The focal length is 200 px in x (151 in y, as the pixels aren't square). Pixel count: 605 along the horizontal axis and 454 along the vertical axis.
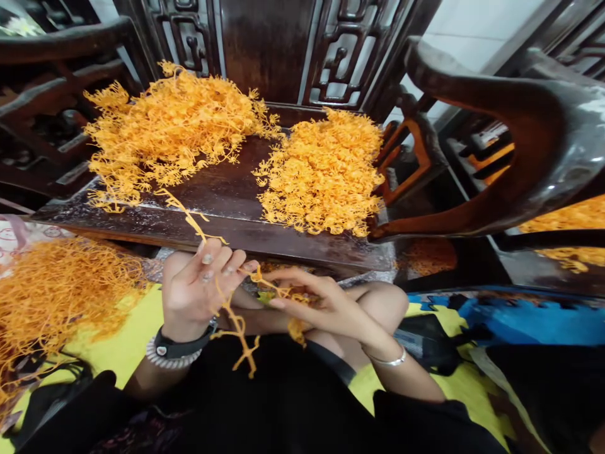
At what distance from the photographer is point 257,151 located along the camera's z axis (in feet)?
1.634

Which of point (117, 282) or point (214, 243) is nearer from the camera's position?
point (214, 243)

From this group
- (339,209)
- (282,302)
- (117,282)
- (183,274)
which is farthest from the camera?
(117,282)

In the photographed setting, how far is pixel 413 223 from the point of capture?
36.7cm

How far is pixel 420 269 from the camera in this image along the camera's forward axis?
29.71 inches

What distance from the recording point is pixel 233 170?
16.73 inches

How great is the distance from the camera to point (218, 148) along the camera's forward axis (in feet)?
1.328

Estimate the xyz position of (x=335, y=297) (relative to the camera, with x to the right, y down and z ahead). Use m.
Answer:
(0.033, 0.097, 0.218)

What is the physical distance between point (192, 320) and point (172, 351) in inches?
2.28

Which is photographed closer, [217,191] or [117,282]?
[217,191]

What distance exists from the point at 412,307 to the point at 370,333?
0.497 m

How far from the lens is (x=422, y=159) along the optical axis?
27.9 centimetres

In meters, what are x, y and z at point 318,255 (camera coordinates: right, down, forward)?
(0.023, 0.062, 0.334)

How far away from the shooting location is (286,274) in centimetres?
22.2

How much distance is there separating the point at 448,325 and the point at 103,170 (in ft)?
3.043

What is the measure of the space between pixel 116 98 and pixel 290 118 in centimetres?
38.0

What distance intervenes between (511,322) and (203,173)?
3.381 feet

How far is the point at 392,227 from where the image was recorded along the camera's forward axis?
367mm

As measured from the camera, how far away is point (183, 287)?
0.585 ft

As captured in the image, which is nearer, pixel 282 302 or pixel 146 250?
pixel 282 302

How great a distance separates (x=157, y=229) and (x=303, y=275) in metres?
0.270

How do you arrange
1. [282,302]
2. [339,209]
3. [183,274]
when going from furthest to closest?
1. [339,209]
2. [282,302]
3. [183,274]

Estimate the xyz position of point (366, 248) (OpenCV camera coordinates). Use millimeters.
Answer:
(105, 48, 360)
